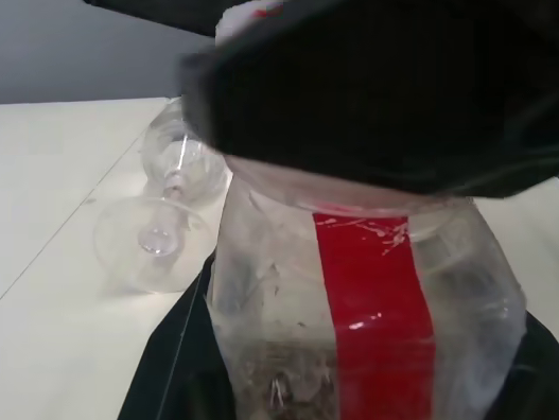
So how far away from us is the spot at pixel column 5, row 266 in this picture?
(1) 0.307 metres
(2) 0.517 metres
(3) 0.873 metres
1
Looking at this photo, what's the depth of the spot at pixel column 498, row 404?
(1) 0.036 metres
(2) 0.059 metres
2
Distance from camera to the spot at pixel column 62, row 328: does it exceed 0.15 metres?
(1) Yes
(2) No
1
